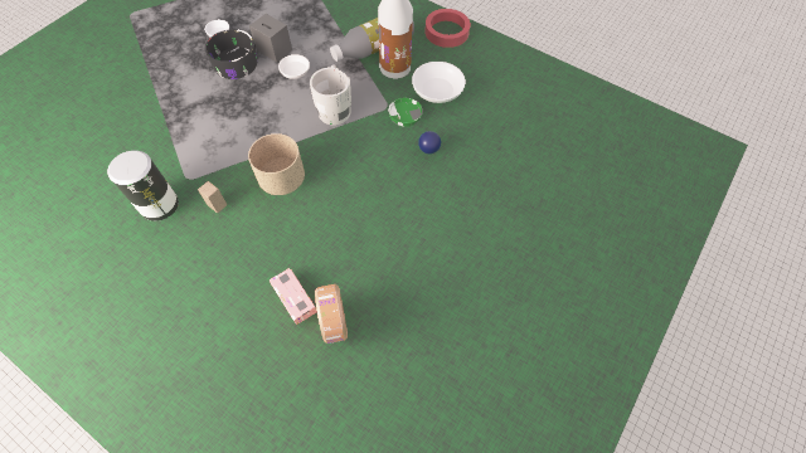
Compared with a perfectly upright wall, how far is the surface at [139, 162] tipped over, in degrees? approximately 89 degrees
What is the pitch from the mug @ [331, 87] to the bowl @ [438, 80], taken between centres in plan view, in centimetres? approximately 21.8 centimeters
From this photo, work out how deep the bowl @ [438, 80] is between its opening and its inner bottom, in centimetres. approximately 2.5 centimeters
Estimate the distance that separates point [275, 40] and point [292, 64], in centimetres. approximately 5.8 centimeters
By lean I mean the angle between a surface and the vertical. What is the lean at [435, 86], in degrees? approximately 90 degrees
